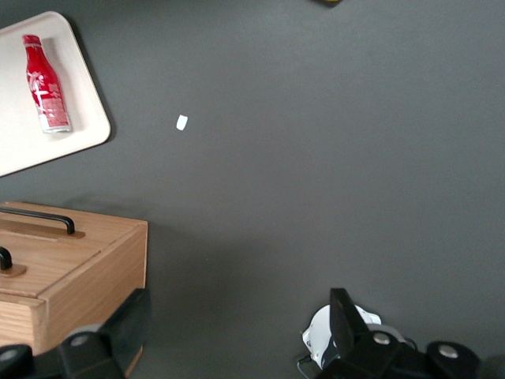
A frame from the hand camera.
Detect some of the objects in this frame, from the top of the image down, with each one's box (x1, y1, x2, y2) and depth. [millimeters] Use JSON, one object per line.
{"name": "white tray", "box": [0, 12, 110, 176], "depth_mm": 666}
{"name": "red bottle", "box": [22, 35, 72, 133], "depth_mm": 591}
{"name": "small white eraser", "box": [177, 114, 188, 130], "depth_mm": 633}
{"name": "wooden box", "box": [0, 203, 148, 355], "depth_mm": 429}

